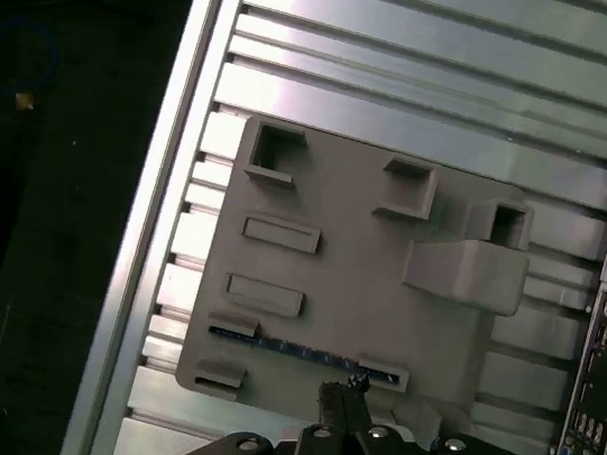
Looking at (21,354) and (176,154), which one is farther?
(21,354)

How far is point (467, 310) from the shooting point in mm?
326

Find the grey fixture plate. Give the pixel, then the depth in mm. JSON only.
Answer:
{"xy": [349, 244], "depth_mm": 327}

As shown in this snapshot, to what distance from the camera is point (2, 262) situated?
1137 millimetres

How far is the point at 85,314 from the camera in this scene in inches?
44.31

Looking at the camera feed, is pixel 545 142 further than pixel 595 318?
Yes

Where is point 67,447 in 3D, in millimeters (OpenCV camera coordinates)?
(-175, 164, 330)

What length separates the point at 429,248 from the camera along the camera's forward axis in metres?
0.275

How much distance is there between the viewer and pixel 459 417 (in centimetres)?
30.4

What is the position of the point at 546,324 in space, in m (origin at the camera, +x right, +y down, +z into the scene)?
(0.185, 0.074, 0.332)

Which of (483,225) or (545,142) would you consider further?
(545,142)

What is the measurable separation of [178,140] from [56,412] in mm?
1079

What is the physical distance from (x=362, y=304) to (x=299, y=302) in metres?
0.048

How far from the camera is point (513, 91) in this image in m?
0.338

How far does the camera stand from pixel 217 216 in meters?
0.337

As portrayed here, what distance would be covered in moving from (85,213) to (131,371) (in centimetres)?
92.2

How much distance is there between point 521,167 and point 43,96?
121.6 centimetres

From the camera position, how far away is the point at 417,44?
0.339 m
